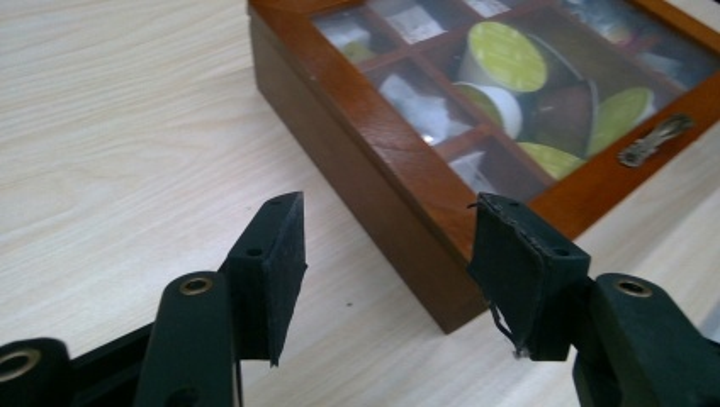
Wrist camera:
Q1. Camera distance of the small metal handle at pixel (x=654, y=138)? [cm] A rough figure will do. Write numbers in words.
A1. Seventeen centimetres

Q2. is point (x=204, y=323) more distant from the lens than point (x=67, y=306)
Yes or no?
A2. No

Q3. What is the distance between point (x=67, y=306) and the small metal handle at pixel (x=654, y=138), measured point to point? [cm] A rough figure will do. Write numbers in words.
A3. Twenty-eight centimetres

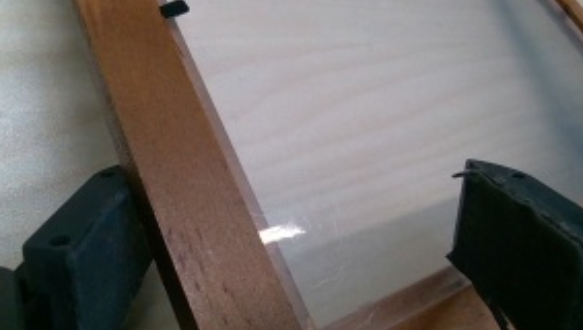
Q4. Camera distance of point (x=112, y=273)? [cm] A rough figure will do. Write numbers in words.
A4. Seven centimetres

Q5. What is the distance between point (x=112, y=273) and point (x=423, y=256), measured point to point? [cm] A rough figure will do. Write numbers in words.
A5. Twelve centimetres

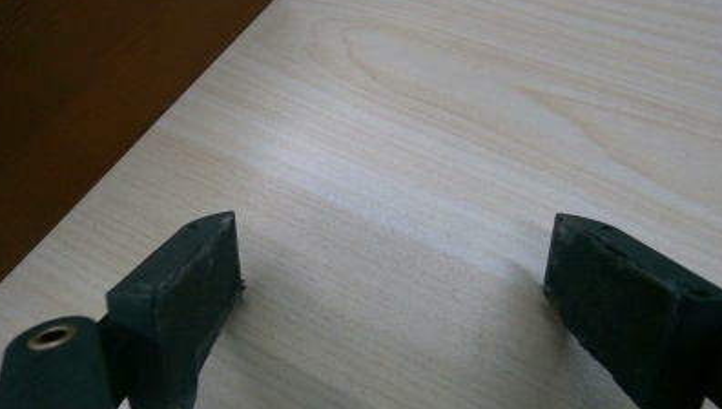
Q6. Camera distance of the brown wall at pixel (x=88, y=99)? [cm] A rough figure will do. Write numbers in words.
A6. Eleven centimetres

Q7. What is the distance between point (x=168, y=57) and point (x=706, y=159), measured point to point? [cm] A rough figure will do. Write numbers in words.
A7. Seventeen centimetres

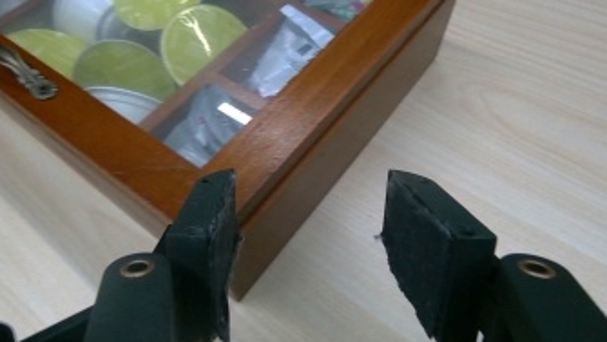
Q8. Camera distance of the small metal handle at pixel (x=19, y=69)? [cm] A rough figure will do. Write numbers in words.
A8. Sixteen centimetres

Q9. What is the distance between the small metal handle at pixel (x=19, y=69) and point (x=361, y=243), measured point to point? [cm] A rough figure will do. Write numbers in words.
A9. Seventeen centimetres

